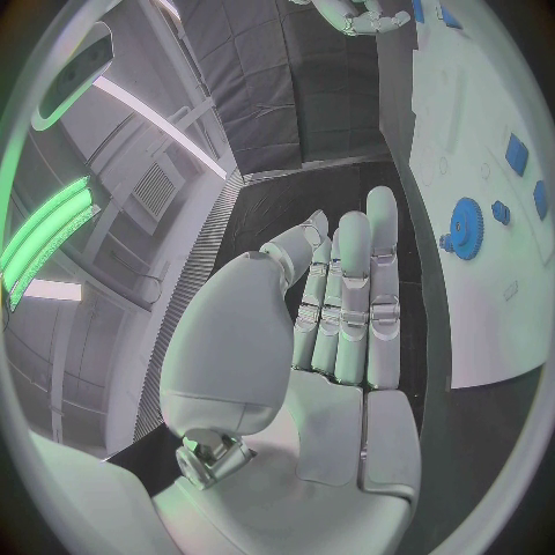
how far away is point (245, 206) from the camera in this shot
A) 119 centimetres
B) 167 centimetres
A)
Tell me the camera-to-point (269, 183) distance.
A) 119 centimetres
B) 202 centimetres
A)
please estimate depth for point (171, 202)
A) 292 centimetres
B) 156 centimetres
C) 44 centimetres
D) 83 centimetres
B)
